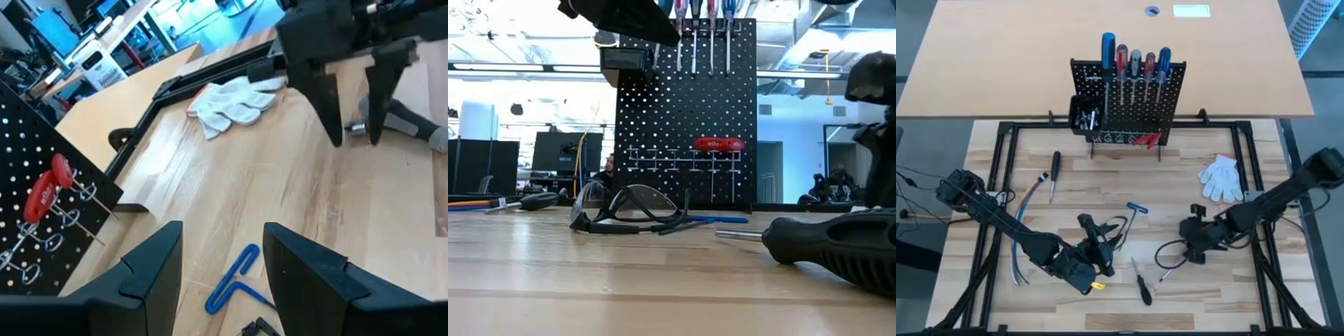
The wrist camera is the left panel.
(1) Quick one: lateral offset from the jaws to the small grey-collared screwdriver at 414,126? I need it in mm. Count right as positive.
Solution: +193
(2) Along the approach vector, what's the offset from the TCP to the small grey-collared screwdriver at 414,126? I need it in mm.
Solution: 198
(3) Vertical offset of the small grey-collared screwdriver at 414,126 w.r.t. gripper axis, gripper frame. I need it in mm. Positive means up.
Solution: +3
